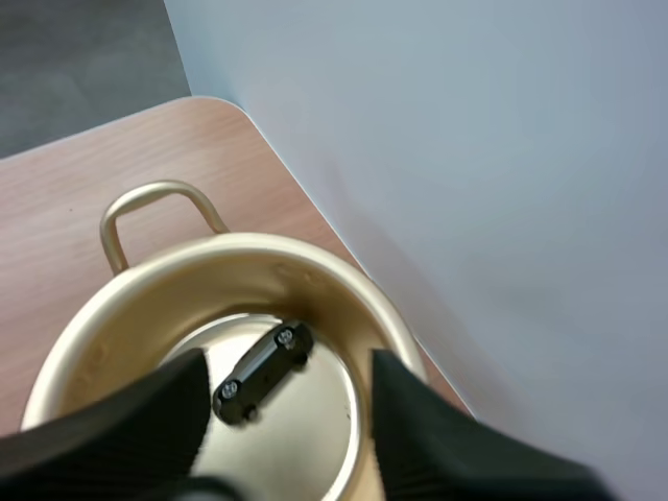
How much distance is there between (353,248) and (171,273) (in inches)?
4.88

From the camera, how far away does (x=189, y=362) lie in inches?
4.19

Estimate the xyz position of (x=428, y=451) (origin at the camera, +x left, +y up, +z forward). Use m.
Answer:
(-0.016, -0.034, 0.069)

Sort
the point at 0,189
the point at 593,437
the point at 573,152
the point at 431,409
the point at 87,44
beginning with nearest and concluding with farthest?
the point at 431,409
the point at 573,152
the point at 593,437
the point at 0,189
the point at 87,44

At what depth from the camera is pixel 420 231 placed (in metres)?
0.193

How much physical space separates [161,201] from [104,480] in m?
0.255

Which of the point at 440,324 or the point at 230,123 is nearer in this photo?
the point at 440,324

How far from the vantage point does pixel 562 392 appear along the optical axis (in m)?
0.160

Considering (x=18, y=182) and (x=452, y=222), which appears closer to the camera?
(x=452, y=222)

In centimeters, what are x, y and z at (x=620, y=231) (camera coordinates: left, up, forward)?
(-7.6, 0.6, 10.7)

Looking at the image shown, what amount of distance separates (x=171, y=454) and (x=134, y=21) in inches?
71.83

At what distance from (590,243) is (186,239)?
247 mm

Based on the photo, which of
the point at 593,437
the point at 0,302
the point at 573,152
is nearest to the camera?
the point at 573,152

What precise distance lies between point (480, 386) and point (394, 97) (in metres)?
0.154

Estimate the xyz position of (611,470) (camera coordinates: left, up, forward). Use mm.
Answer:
(-107, -84, 157)

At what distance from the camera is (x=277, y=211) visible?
0.302 meters

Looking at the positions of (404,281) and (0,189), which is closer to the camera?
(404,281)

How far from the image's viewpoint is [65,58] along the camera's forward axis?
138.0 centimetres

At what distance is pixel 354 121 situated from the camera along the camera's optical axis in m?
0.198

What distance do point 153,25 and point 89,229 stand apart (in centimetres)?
156.4

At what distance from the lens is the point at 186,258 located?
195mm

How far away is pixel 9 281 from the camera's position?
10.18 inches

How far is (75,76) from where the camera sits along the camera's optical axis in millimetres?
1347
